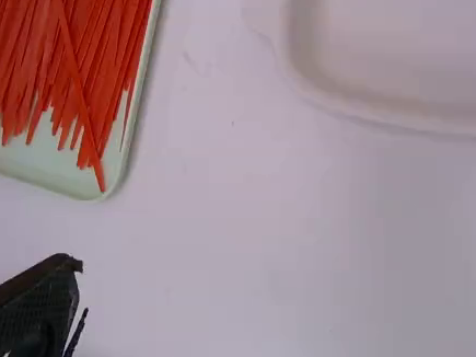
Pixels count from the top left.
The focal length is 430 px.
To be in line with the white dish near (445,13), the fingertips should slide 10.8 centimetres to the right.
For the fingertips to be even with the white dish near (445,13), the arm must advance 21.6 centimetres.
